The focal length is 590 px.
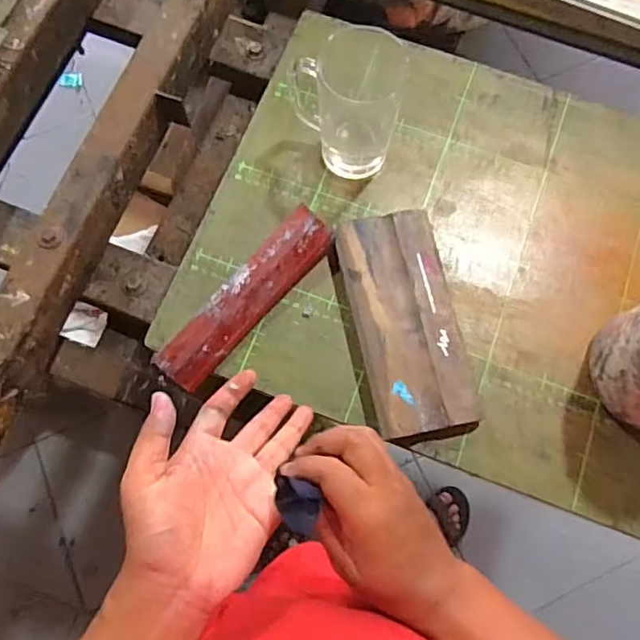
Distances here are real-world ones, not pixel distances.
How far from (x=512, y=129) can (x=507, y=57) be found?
110.5 cm

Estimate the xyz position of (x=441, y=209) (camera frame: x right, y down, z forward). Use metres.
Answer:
(0.118, -0.107, 0.573)

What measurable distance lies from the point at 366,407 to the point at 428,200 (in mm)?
211

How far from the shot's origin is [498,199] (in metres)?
0.578

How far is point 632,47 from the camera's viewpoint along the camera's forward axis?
2.050 ft

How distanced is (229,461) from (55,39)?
48.2cm

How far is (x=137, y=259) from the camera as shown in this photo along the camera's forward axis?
580mm

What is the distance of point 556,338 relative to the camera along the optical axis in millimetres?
541

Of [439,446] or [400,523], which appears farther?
[439,446]

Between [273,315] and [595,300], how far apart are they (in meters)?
0.298

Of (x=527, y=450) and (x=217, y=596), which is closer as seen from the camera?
(x=217, y=596)

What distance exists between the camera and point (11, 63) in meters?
0.562

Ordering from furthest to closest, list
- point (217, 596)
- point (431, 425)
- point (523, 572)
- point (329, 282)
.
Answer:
point (523, 572) > point (329, 282) > point (431, 425) > point (217, 596)

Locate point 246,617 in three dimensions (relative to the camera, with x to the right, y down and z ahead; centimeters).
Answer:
(-5.0, 20.2, 40.8)

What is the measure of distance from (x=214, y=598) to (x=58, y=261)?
317mm

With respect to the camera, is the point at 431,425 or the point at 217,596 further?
the point at 431,425

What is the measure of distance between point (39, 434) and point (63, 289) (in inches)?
40.97

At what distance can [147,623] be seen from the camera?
0.331 meters

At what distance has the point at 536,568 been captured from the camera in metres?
1.367

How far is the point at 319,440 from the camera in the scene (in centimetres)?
38.4

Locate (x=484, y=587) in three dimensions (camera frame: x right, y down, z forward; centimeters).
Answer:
(10.4, 16.9, 37.7)

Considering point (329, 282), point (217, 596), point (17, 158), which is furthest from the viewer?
point (17, 158)

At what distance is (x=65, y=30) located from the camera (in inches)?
24.12
